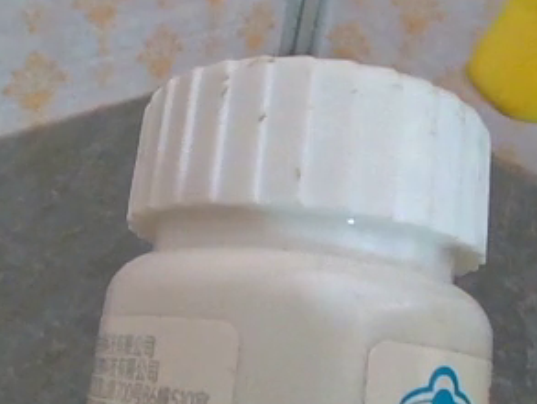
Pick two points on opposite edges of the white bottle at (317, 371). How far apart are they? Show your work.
Real span ~ 3.9 cm
Endpoints: (98, 355), (487, 384)
Span in pixels = sqrt((487 - 98)**2 + (384 - 355)**2) = 390 px
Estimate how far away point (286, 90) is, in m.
0.067
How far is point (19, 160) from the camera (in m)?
0.566
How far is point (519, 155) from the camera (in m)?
0.726
